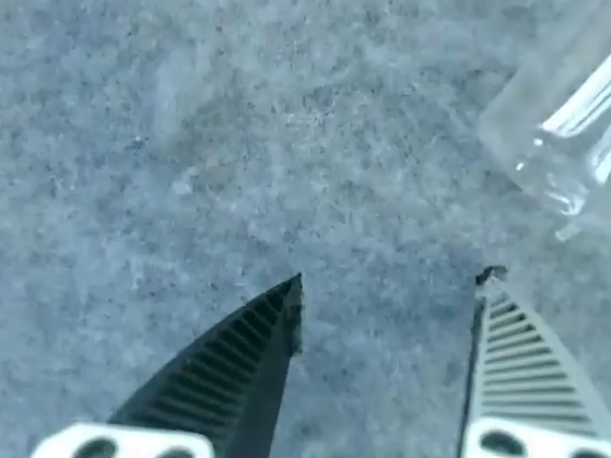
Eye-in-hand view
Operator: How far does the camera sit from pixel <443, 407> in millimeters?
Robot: 127mm
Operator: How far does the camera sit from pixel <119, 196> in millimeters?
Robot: 144mm
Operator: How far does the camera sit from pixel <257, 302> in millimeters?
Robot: 117mm
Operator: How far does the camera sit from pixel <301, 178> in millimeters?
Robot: 133mm
